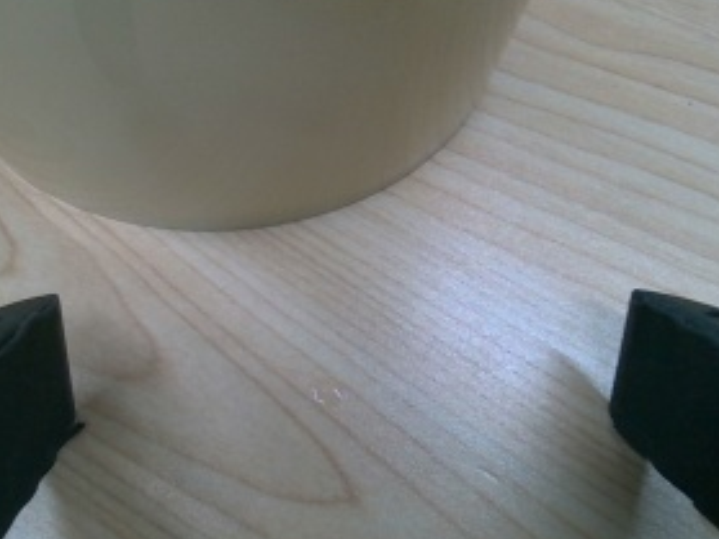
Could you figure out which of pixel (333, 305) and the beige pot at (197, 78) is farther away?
pixel (333, 305)
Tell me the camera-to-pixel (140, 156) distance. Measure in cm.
8.4 centimetres
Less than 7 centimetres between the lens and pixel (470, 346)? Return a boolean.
false
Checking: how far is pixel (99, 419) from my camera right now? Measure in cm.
8.9 centimetres
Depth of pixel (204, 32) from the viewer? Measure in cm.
6.4 centimetres
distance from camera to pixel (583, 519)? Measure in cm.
9.2 centimetres
